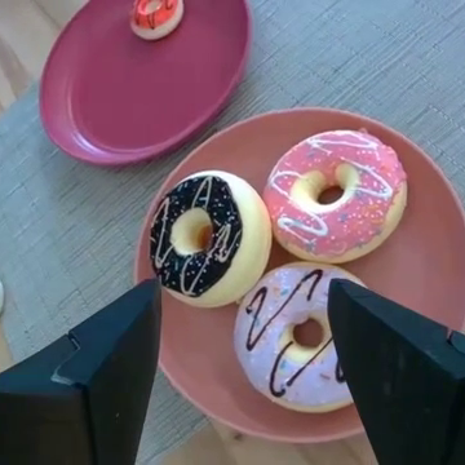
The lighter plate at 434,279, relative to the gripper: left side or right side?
right
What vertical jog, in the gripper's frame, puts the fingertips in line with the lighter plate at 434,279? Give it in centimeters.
4.6 cm down
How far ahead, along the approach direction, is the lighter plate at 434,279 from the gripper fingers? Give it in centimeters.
~10.3 cm
